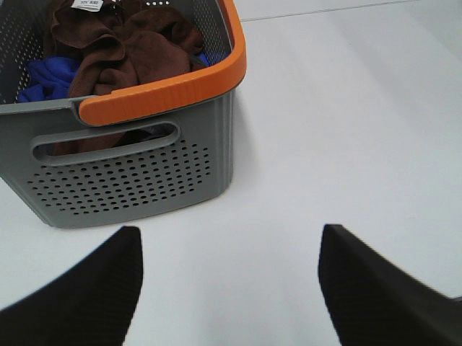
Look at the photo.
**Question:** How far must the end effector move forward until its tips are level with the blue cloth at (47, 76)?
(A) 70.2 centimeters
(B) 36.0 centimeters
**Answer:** (B) 36.0 centimeters

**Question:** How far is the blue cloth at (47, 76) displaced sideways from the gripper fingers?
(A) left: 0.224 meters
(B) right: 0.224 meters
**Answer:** (A) left: 0.224 meters

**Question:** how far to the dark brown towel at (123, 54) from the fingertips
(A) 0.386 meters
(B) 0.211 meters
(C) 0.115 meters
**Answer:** (A) 0.386 meters

